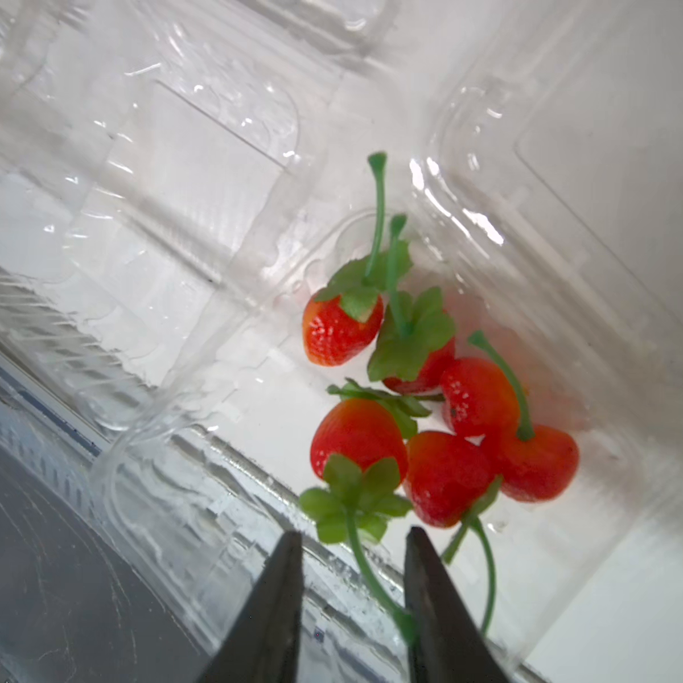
* **wrist image vertical delta from the tool axis to the strawberry seen at (449,477):** 1.1 centimetres up
* **the thin green stem seen at (526,432) distance from lens:** 10.8 centimetres
* **the strawberry seen at (449,477) lateral displacement from the gripper axis:** 2.9 centimetres to the right
* **fingertip plane to the strawberry seen at (449,477):** 1.4 centimetres
* **the thin green stem seen at (526,432) sideways correction:** 5.2 centimetres to the right
